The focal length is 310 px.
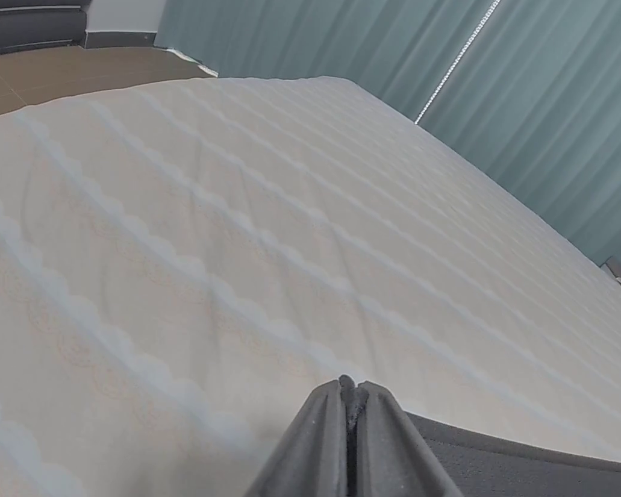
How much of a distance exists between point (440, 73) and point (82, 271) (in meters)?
1.490

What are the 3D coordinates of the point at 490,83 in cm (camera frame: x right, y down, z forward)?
(78.5, -73.1, 113.2)

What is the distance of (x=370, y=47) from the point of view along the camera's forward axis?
1276 mm

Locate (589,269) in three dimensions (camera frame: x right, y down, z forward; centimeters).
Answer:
(100.1, 9.2, 86.6)

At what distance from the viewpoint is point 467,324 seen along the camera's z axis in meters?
0.322

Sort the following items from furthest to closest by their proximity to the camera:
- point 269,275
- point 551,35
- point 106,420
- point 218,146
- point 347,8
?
1. point 347,8
2. point 551,35
3. point 218,146
4. point 269,275
5. point 106,420

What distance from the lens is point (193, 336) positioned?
0.626 feet

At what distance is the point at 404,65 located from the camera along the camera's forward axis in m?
1.254

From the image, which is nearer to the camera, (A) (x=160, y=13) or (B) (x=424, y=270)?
(B) (x=424, y=270)

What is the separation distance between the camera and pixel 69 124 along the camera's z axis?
0.261 m

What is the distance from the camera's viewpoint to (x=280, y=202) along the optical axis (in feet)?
1.097

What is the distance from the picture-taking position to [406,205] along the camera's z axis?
0.476 meters

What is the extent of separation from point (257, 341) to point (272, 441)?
0.065m

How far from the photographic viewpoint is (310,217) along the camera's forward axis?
337mm

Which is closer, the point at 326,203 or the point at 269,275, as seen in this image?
the point at 269,275

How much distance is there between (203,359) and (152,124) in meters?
0.278

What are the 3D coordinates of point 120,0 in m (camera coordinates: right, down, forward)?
(-1.187, -1.441, 1.392)

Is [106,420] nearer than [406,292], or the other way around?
[106,420]

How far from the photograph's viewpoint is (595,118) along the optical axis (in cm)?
100.2

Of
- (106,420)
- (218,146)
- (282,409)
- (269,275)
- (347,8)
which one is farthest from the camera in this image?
(347,8)

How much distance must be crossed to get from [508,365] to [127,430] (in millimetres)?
353

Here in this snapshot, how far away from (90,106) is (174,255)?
0.230 meters

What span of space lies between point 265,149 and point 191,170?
0.126 m
